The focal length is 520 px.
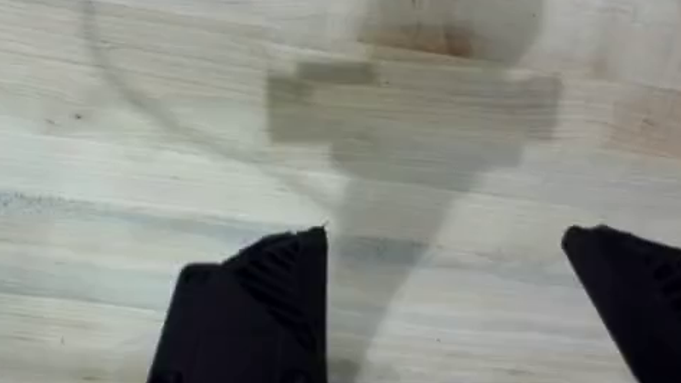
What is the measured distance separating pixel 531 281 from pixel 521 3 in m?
0.206

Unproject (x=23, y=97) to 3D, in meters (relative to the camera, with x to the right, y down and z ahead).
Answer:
(-0.210, -0.062, 0.344)

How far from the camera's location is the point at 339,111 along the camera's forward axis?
35.3 centimetres

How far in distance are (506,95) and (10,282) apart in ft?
1.294

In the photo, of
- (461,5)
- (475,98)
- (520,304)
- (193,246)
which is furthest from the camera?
(520,304)

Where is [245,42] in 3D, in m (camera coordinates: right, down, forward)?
(-0.060, -0.094, 0.333)

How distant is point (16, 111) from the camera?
1.140 feet

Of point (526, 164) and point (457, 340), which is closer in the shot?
point (526, 164)

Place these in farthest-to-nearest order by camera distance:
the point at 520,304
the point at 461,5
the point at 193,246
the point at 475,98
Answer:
the point at 520,304 > the point at 193,246 > the point at 475,98 > the point at 461,5

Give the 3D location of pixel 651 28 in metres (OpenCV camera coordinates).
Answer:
(0.194, -0.102, 0.335)

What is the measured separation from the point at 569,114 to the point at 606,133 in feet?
0.102

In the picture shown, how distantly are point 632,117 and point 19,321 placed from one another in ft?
1.595

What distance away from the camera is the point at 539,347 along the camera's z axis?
0.437 meters

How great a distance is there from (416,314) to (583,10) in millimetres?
246

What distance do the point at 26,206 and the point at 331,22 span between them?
0.840 ft

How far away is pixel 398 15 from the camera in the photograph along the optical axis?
0.329 meters

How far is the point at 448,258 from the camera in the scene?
0.400 meters

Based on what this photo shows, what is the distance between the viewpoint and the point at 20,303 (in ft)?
1.345

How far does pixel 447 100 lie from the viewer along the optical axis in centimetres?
35.1

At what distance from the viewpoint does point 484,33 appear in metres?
0.334

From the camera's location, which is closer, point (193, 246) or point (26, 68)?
point (26, 68)

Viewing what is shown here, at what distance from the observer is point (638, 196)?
0.382 metres

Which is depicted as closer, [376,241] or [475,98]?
[475,98]
